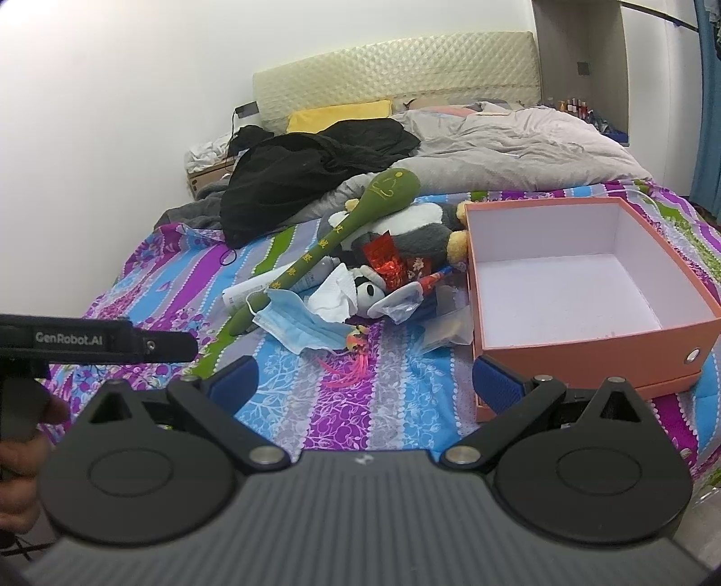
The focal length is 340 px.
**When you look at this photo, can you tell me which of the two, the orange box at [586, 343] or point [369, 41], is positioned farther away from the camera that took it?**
point [369, 41]

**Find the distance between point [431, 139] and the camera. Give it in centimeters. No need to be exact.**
about 112 cm

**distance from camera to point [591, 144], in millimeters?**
about 913 mm

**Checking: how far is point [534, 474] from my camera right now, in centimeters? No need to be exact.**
about 5 cm

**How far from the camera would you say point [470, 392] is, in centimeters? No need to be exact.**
about 38 cm

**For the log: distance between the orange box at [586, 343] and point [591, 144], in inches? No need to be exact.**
about 41 in

